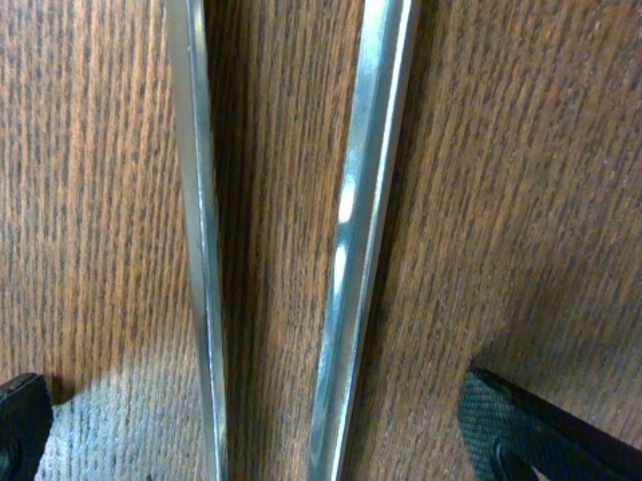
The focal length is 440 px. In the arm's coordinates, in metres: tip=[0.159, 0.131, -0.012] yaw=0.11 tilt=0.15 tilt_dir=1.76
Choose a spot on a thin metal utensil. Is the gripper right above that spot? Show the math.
Thin metal utensil: at (388, 26)
Spot straight below the gripper: (253, 385)
Error right in the picture ≈ 0.023 m
Error up in the picture ≈ 0.074 m
Picture right, in the arm's axes = (cos(yaw), sin(yaw)) = (cos(0.11), sin(0.11)) = (0.994, 0.110)
Picture up, in the arm's axes = (-sin(yaw), cos(yaw)) = (-0.110, 0.994)
Move = error right × picture right + error up × picture up = 0.023 × (0.994, 0.110) + 0.074 × (-0.110, 0.994) = (0.015, 0.076) m
New position = tip + move = (0.159, 0.131) + (0.015, 0.076) = (0.174, 0.207) m
Distance to move = √(0.015² + 0.076²) = 0.077 m
Lined up (within 0.02 m)? 0.077 ≥ 0.02, so no
